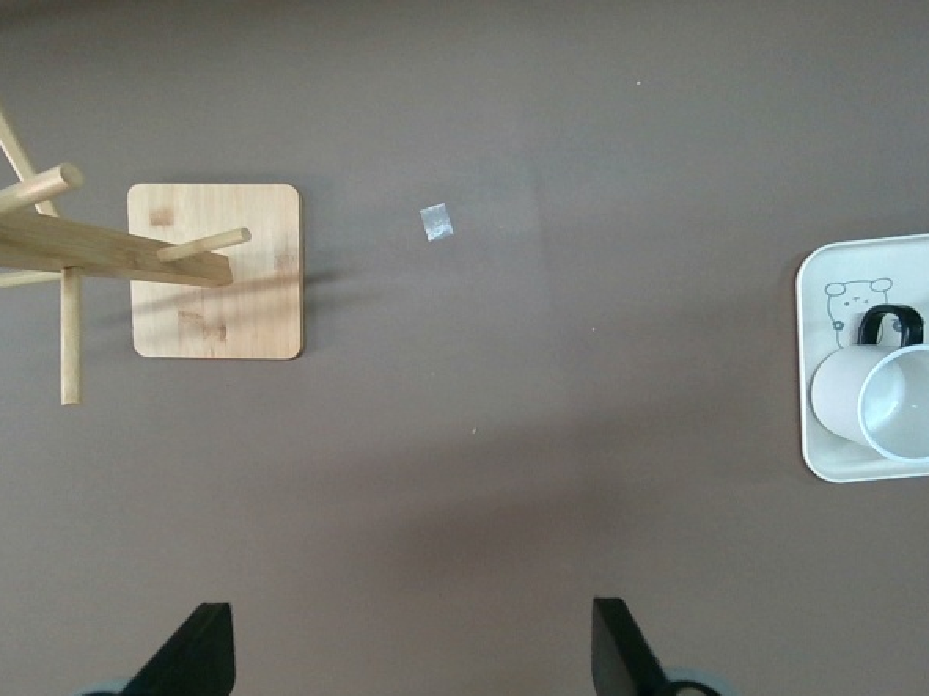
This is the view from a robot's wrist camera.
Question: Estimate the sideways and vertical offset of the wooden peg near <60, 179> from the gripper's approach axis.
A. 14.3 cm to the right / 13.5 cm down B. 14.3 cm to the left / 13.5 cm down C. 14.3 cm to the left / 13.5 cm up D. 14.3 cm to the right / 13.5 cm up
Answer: C.

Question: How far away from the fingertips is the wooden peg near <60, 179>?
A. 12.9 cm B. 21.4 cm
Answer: B.

